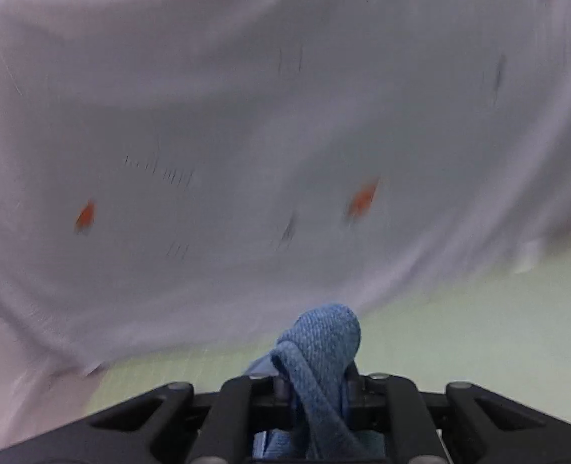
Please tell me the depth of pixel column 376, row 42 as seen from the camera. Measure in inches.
17.3 in.
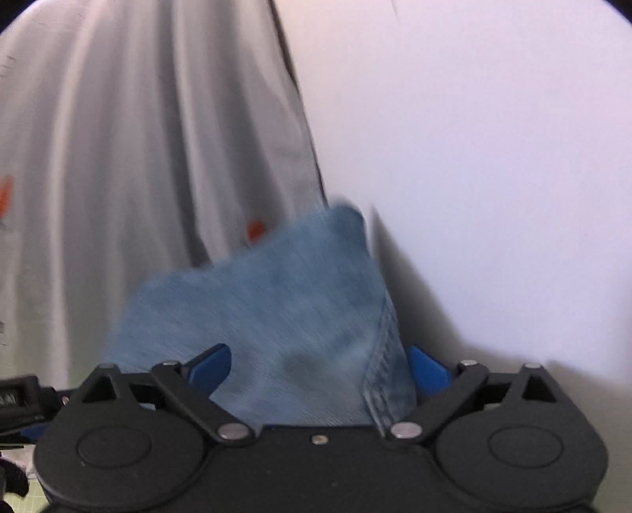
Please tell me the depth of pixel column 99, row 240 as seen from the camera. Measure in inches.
11.4 in.
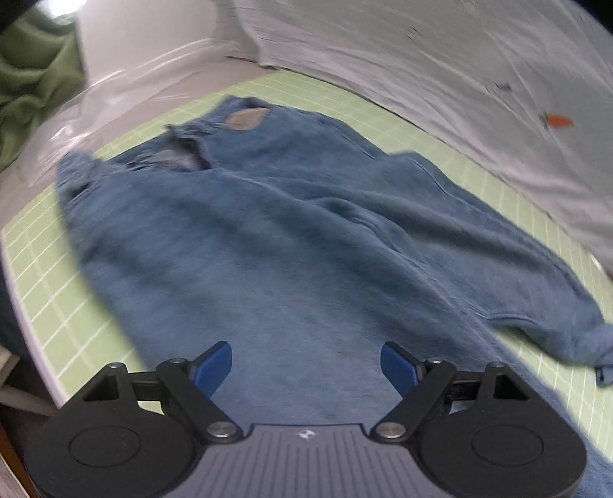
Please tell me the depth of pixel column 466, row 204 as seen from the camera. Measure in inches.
14.7 in.
